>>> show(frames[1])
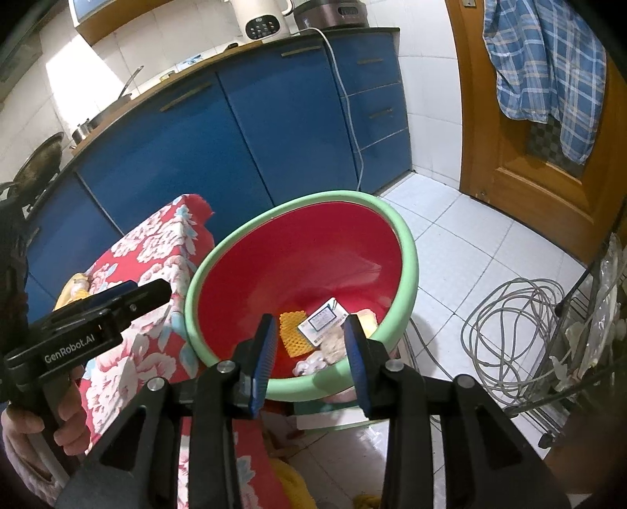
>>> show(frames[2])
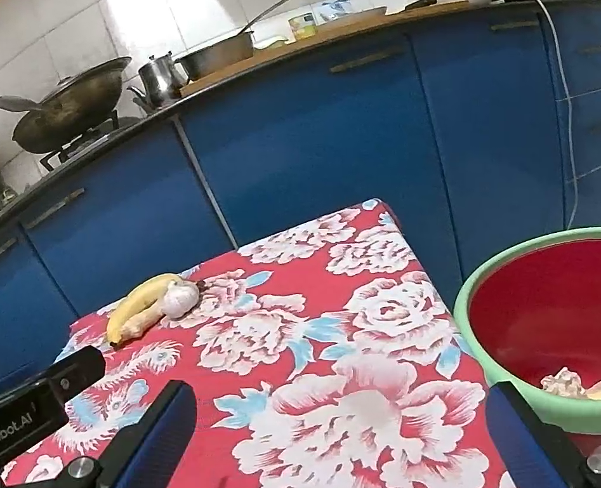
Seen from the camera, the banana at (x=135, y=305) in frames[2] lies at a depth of 51.7 centimeters.
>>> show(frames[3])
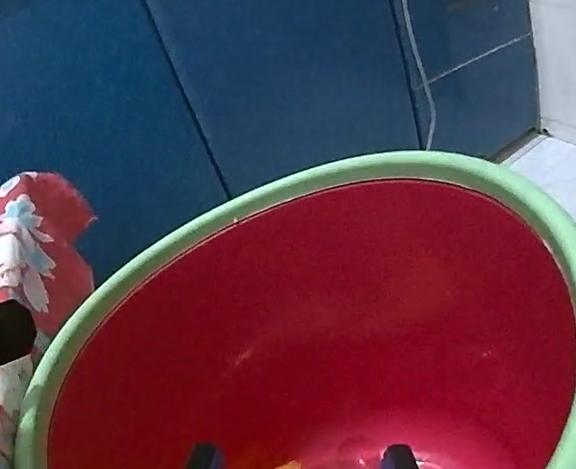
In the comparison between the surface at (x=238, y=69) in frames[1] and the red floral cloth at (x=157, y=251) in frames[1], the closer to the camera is the red floral cloth at (x=157, y=251) in frames[1].
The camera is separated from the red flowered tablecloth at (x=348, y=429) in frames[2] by 25.1 centimeters.
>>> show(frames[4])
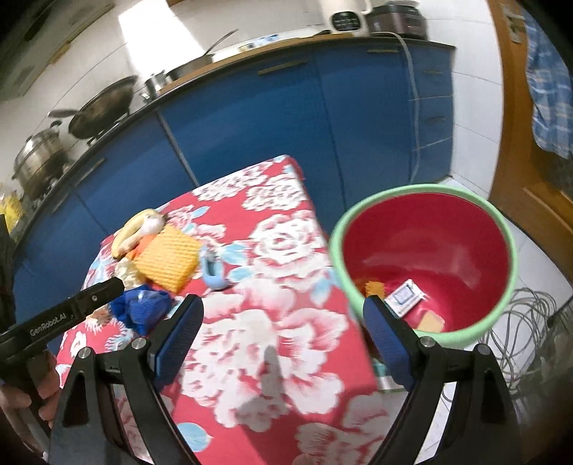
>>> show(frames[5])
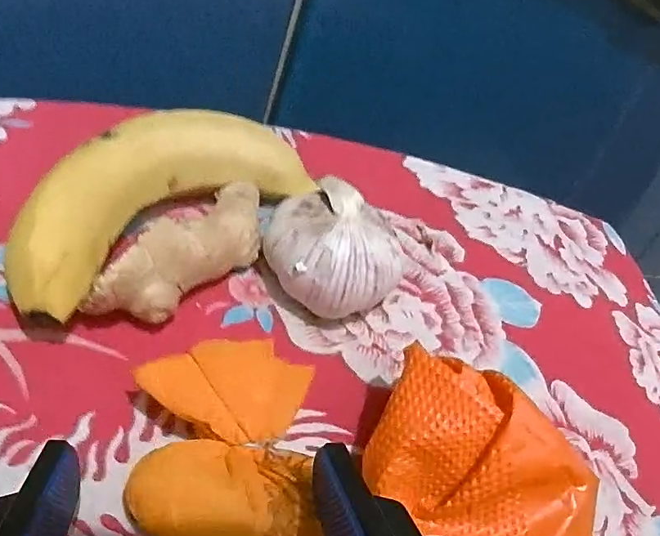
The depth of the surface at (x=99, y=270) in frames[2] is 71.7 centimeters.
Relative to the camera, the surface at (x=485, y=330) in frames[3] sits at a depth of 26.9 centimeters.
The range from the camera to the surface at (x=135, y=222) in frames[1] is 55.7 centimeters.
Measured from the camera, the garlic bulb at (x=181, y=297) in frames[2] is 47.5 centimeters away.
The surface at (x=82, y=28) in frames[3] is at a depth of 58.9 centimeters.
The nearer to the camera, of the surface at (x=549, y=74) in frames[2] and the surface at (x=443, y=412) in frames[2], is the surface at (x=443, y=412) in frames[2].
